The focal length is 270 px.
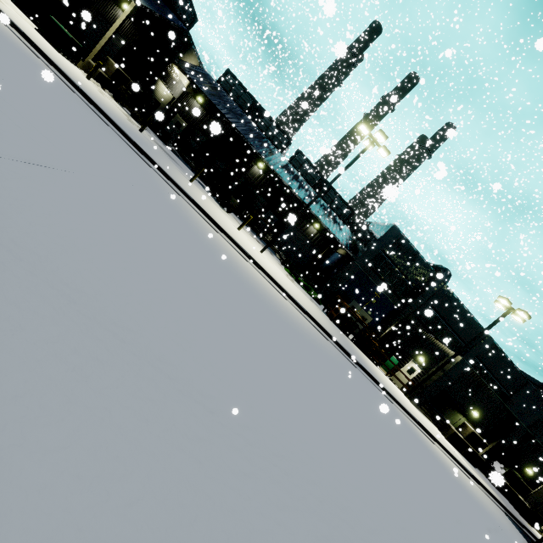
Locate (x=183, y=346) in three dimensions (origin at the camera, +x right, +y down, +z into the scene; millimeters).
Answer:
(-1200, 1026, 3709)

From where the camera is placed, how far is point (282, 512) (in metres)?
2.86

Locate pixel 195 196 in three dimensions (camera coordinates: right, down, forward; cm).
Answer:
(-381, -377, 1362)

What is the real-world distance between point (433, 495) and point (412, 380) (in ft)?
51.3

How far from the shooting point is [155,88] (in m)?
25.5

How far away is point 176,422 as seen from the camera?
2672 mm

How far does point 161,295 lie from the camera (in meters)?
4.27

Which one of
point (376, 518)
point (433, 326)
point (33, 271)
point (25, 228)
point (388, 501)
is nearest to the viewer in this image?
point (33, 271)

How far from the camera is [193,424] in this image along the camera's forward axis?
283 centimetres

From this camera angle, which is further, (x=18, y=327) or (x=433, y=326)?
(x=433, y=326)

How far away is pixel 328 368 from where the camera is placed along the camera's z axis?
30.6 ft

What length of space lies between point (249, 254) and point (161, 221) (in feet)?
20.2

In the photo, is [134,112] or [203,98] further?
[203,98]

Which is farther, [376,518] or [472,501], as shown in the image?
[472,501]

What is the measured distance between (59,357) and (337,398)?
6.93 m

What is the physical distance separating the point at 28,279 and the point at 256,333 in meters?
4.50

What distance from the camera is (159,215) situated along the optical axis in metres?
7.37

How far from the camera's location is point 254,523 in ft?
8.19

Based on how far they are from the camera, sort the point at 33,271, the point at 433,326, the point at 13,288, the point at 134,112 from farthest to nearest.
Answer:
the point at 433,326 > the point at 134,112 > the point at 33,271 > the point at 13,288

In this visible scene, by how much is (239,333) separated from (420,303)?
25478 millimetres

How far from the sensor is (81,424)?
6.54 ft

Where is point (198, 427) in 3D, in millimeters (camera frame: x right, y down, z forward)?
(-762, 1636, 2854)

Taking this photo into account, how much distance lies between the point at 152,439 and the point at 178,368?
0.99 meters
